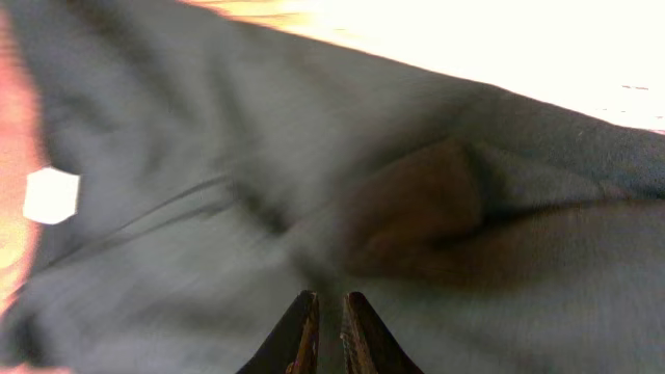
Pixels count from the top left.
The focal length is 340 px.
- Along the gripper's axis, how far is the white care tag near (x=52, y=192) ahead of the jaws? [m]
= 0.115
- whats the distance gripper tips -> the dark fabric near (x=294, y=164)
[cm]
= 7.2
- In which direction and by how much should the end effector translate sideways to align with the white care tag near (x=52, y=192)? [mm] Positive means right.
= -174
